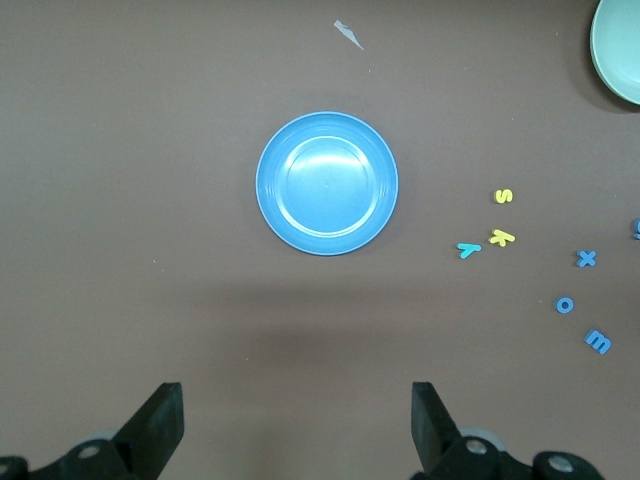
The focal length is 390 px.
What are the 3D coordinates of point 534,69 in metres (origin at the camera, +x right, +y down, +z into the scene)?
(0.302, -0.250, 0.549)

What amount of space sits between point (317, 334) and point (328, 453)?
196mm

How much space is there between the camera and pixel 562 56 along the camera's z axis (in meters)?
0.547

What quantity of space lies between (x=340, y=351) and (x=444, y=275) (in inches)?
7.66

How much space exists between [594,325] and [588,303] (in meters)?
0.037

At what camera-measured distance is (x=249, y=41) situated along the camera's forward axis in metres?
0.539

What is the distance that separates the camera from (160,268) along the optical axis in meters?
0.573

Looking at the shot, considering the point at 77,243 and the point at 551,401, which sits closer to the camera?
the point at 77,243

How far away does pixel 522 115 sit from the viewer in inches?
21.88

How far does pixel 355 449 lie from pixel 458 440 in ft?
1.858

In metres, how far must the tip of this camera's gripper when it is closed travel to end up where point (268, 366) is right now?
0.451

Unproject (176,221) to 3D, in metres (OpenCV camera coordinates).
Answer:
(-0.214, -0.034, 0.565)

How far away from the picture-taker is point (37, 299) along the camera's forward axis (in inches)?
22.65

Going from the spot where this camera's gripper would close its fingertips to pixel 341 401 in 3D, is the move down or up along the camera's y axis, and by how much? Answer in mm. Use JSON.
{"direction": "down", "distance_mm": 181}

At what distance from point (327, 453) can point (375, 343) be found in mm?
195

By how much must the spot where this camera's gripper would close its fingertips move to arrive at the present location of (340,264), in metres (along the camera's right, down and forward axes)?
(0.036, -0.033, 0.412)

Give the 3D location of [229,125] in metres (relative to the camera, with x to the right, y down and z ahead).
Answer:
(-0.133, -0.170, 0.551)

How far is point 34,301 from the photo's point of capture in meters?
0.576

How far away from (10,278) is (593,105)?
2.929 ft

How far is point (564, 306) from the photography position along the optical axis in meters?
0.586

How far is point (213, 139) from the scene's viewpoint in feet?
1.814

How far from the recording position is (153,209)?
56.3cm

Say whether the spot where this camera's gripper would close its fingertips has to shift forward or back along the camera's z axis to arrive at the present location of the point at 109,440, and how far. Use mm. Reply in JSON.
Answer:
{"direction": "back", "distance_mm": 53}

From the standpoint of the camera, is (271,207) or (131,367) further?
(131,367)

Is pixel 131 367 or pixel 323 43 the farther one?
pixel 131 367
